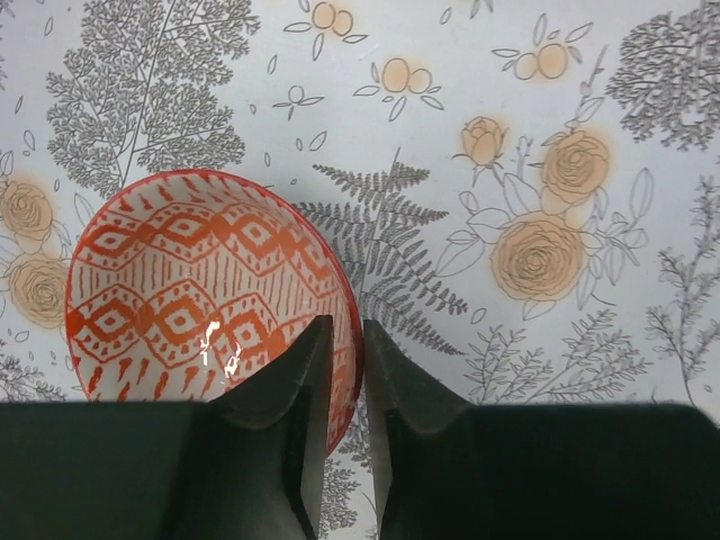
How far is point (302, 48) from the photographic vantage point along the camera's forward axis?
17.7 centimetres

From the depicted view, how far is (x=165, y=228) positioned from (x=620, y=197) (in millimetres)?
182

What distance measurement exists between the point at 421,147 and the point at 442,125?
12 millimetres

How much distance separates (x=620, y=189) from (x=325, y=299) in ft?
0.427

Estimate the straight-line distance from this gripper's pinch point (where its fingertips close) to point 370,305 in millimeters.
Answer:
57

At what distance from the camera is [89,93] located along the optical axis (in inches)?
7.46

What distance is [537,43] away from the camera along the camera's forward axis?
169 millimetres

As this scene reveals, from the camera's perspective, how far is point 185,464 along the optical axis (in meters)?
0.032

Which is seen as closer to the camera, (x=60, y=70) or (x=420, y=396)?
(x=420, y=396)

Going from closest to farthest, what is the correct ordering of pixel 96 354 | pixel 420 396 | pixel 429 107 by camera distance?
1. pixel 420 396
2. pixel 96 354
3. pixel 429 107

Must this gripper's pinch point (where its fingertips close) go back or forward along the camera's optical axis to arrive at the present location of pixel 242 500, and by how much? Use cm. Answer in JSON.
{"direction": "back", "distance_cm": 10.1}

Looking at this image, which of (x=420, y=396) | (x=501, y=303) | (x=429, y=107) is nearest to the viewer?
(x=420, y=396)

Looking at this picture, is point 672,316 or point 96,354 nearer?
point 96,354

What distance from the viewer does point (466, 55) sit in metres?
0.172

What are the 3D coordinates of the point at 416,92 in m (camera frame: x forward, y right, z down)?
(0.178, 0.027, -0.073)

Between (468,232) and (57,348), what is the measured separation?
0.214m

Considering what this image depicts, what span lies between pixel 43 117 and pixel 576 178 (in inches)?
9.17

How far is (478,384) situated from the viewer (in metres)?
0.211

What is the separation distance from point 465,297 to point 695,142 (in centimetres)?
11.0

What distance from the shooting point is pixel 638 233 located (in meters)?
0.185

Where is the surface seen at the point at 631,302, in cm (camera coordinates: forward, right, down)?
(19.4, 12.5, 1.2)

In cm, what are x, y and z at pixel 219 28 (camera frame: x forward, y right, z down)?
(17.8, -5.3, -10.0)

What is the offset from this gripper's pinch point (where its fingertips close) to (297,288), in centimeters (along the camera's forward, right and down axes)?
(1.9, -1.9, -1.2)

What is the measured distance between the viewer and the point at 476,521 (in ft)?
0.101

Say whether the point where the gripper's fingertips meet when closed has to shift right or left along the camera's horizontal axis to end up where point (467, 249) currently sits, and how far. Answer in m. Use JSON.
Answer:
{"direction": "right", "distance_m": 0.052}

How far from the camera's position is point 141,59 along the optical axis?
0.602 feet

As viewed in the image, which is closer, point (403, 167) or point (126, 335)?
point (126, 335)
